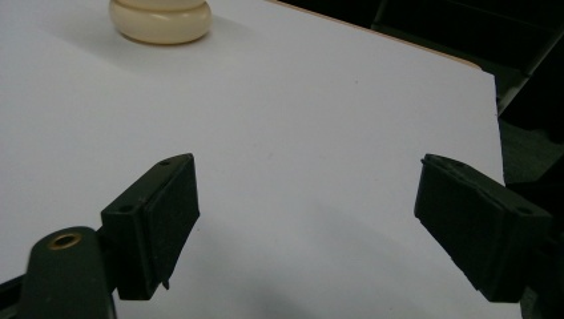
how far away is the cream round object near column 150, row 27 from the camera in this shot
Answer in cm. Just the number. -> 27.5
